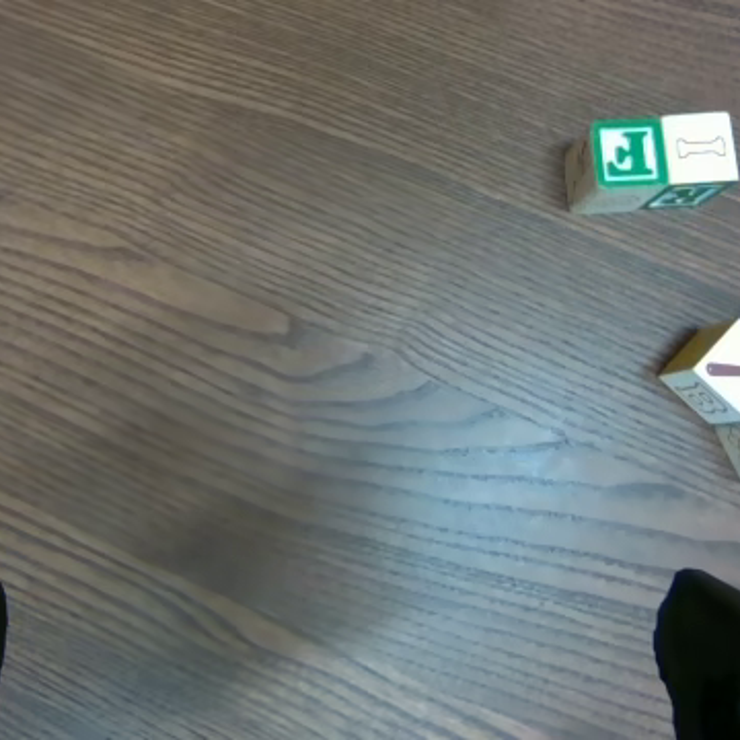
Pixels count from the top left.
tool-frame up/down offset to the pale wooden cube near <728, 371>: 4.4 centimetres down.
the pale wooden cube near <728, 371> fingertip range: 24.3 centimetres.
